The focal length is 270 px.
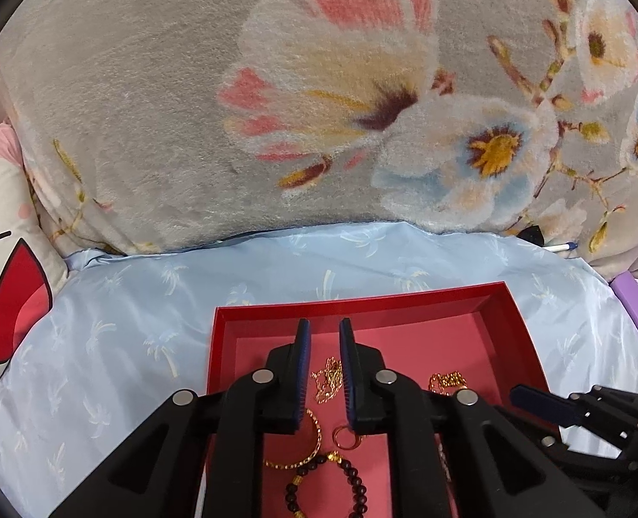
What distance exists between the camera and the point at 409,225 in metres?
0.302

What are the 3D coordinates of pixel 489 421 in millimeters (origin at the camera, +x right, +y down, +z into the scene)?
(47, 45, 51)

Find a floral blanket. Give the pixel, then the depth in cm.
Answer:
(195, 107), 18.1 cm

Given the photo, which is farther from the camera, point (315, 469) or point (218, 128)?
point (218, 128)

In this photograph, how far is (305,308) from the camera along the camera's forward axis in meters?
0.188

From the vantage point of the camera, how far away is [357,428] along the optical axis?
0.065m

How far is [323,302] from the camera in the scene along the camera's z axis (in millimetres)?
186

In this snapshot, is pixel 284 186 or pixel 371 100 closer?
pixel 371 100

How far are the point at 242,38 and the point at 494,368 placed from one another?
13.52 inches

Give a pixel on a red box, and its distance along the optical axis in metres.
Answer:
(368, 309), 0.196 metres

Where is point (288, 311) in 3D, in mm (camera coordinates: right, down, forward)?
(-22, 39, 190)

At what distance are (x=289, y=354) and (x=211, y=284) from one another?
0.202m

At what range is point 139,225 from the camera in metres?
0.282

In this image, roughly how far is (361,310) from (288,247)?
0.127m

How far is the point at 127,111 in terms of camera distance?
167 millimetres

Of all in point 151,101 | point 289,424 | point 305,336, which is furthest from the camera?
point 151,101

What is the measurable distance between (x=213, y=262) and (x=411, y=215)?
23.7cm

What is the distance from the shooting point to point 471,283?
0.255 m

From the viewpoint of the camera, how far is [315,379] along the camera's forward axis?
0.192 m
